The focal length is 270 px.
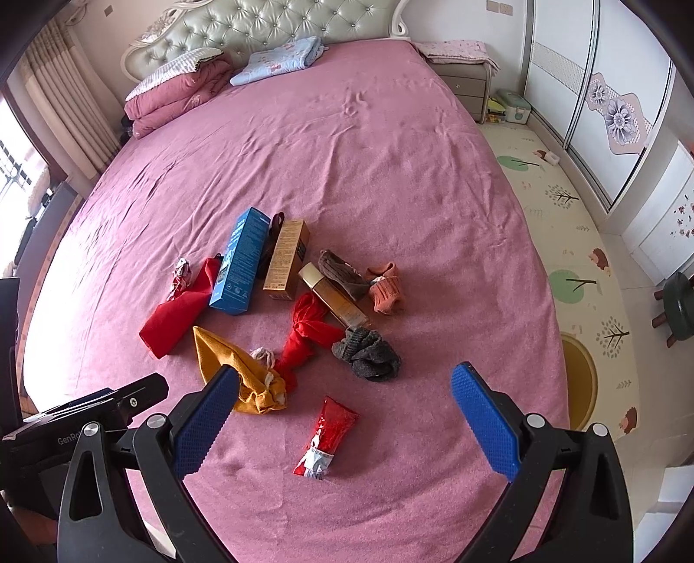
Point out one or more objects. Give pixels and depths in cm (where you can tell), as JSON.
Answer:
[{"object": "blue nasal-spray box", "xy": [241, 269], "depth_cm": 37.5}, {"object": "brown box", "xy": [286, 260], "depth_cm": 37.8}, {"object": "orange pouch", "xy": [239, 373]}, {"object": "gold bottle", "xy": [336, 297], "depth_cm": 35.1}, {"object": "red snack wrapper", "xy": [325, 438], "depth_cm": 26.9}, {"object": "pink bed", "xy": [391, 152], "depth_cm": 50.1}]

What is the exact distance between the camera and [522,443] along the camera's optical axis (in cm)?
6.1

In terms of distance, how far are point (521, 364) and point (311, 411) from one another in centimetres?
28.2

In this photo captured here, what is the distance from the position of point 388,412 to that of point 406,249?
0.771 feet

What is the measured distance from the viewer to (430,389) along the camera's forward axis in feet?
0.974

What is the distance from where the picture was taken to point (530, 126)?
1295 millimetres

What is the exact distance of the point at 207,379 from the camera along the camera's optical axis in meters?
0.307

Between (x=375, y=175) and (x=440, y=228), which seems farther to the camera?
(x=375, y=175)

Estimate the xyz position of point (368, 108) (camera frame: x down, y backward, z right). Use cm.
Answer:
(-51.4, -62.1, 6.6)

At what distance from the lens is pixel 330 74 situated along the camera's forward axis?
0.844 metres

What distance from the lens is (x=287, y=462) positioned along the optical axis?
0.281m

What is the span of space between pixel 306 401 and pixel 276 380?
0.055m

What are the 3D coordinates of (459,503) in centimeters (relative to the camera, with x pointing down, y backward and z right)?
(24.9, -21.6, 13.4)

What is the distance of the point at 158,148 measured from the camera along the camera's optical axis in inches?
34.59

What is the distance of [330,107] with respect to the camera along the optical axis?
2.174ft

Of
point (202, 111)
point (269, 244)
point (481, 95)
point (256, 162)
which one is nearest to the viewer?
point (269, 244)

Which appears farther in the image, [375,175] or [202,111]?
[202,111]

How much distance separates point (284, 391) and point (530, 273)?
15.69 inches
